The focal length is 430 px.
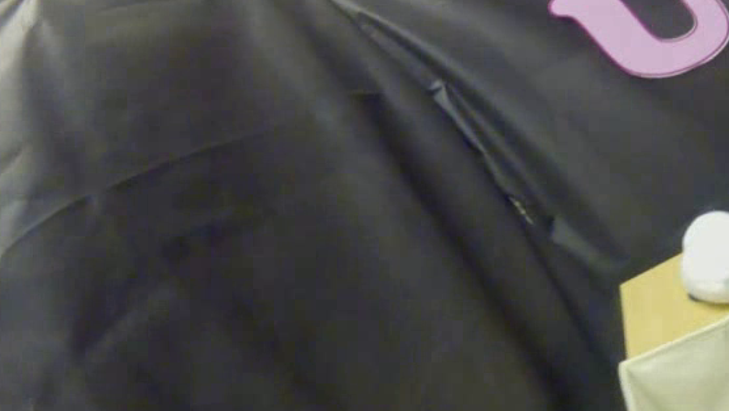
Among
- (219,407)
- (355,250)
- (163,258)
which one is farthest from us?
(355,250)

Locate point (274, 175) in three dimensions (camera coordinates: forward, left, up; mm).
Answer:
(588, 125, 51)

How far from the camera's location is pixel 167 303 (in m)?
0.413

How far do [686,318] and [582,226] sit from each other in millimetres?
397

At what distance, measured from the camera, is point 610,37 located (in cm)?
70.7

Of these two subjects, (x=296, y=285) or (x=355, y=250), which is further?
(x=355, y=250)

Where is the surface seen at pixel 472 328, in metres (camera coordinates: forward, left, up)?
(0.584, -0.153, -0.204)

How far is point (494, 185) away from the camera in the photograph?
0.825 m

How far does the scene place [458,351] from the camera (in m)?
0.547

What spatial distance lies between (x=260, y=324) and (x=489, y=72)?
0.716m

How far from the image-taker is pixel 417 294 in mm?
578

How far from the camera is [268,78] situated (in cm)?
69.4

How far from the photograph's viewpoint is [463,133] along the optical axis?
2.886ft

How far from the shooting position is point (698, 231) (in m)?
0.489

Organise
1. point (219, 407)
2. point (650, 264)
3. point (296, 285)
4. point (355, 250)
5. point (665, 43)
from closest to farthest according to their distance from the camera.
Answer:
point (219, 407), point (296, 285), point (355, 250), point (665, 43), point (650, 264)

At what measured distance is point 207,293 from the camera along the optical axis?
1.454ft

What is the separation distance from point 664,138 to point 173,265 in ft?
2.836

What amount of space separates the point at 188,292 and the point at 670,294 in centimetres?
69.7

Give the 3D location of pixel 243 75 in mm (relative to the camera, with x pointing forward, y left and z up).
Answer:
(669, 215, 251)

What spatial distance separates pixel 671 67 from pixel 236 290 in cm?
85.8

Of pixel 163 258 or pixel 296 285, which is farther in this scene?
pixel 296 285

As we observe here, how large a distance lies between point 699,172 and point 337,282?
2.417 feet
